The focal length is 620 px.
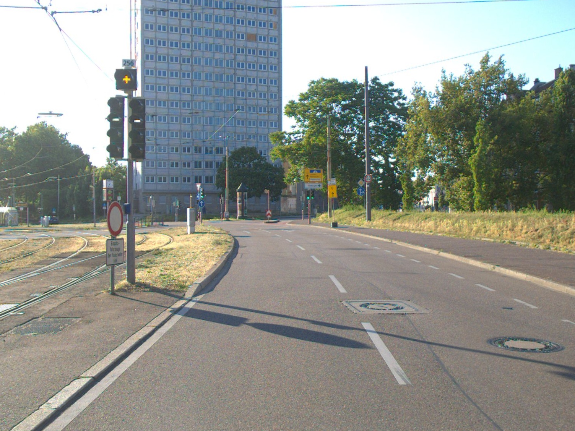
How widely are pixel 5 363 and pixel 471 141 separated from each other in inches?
1654

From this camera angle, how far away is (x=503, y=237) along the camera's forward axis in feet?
80.1

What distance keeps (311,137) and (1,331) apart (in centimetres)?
6799

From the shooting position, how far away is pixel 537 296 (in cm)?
1110

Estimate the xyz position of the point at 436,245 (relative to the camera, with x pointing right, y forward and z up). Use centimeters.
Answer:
(567, 2352, -108)

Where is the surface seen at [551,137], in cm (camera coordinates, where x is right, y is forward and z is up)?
(1975, 4584, 555)

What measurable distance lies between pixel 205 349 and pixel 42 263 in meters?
13.5

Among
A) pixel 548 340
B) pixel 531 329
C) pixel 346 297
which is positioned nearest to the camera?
pixel 548 340

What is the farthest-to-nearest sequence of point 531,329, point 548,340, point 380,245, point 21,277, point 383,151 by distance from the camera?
1. point 383,151
2. point 380,245
3. point 21,277
4. point 531,329
5. point 548,340

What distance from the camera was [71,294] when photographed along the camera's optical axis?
11.3 meters

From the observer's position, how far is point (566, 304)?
10250 mm

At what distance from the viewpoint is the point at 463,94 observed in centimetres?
4649

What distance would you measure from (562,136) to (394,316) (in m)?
37.9

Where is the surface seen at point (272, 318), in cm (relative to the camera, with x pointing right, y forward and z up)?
(-21, 886, -141)

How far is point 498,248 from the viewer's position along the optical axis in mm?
21286

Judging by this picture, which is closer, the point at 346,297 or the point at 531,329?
the point at 531,329

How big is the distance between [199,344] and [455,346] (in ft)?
9.72

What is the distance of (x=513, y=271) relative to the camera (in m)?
14.7

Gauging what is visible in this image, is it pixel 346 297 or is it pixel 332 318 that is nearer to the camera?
pixel 332 318

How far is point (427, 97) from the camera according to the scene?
4841cm

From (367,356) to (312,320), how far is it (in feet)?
7.15

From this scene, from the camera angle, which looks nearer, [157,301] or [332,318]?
[332,318]

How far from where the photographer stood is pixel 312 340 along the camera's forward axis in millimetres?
7399
